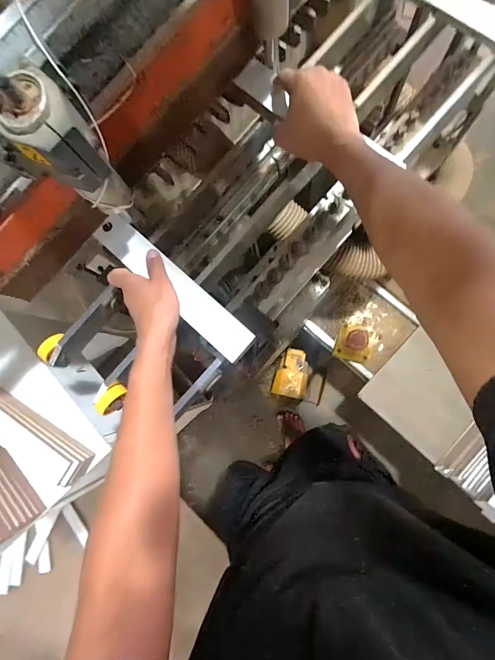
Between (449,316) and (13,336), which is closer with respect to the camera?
(449,316)

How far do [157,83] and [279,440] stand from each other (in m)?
1.271

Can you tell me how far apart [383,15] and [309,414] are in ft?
4.109

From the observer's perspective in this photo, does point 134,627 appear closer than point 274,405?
Yes

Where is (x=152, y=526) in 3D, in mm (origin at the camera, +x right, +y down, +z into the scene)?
(-87, 181, 289)

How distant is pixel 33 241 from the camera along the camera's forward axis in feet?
1.286

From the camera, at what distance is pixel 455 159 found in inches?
34.83

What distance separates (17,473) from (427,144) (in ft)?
3.213

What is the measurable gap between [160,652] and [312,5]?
2.590 feet

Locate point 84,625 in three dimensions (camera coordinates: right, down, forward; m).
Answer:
(-0.122, 0.223, 0.234)

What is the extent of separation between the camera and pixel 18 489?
1.857 ft

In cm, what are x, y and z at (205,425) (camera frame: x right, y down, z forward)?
(-19.2, 44.5, 146.8)

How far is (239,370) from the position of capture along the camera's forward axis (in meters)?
1.464

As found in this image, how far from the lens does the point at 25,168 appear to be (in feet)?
1.021

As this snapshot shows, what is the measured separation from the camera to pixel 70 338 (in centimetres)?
47.9

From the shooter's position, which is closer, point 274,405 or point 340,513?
point 340,513

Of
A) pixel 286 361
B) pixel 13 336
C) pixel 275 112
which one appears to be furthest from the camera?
pixel 286 361

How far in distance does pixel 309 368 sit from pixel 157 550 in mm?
1189

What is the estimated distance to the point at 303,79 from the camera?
375 mm

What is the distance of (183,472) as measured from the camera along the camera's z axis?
142.3 cm

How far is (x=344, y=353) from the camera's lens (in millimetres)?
623

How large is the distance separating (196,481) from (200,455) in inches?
4.35

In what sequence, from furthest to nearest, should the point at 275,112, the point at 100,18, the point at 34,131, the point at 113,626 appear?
the point at 275,112 → the point at 100,18 → the point at 34,131 → the point at 113,626
